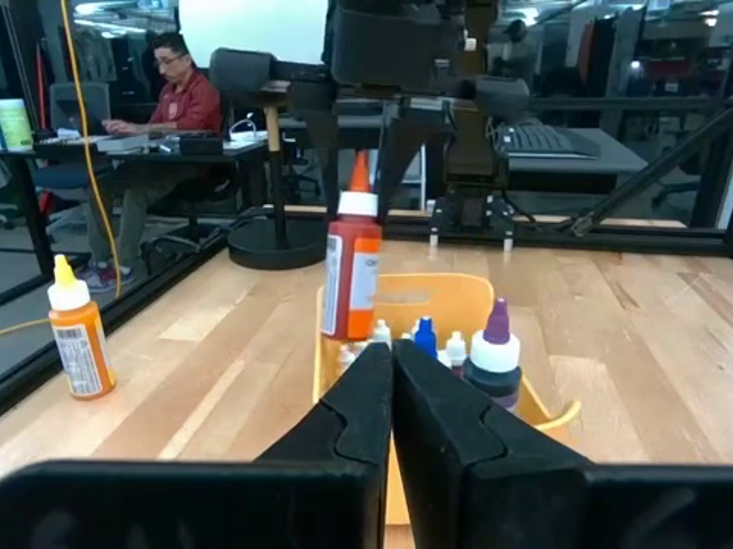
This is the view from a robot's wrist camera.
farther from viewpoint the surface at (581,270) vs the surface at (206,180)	the surface at (206,180)
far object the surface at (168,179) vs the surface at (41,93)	the surface at (41,93)
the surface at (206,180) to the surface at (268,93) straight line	239 centimetres
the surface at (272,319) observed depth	53 centimetres
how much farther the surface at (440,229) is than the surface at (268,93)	48 centimetres
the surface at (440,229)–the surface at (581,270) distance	20 centimetres
